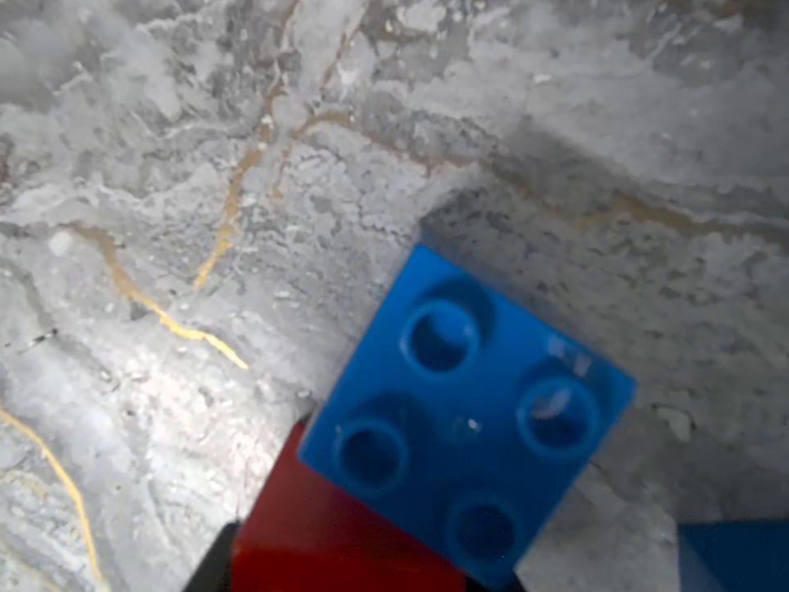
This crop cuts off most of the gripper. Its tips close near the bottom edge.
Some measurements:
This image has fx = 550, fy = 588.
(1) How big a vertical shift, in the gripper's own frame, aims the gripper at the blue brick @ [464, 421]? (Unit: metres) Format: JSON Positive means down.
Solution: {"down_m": -0.039}
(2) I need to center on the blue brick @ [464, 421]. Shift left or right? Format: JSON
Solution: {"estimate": "right"}
